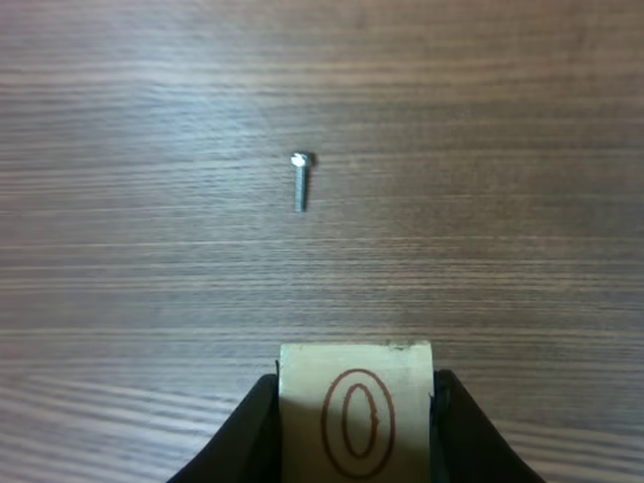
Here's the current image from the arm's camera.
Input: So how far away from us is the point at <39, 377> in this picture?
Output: 8.1 inches
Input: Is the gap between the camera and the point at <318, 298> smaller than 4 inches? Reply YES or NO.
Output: NO
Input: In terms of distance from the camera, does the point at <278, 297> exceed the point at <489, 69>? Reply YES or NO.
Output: YES
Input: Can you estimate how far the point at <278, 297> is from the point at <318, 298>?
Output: 0.6 inches
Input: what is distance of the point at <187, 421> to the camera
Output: 7.5 inches
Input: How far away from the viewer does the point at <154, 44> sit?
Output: 7.0 inches
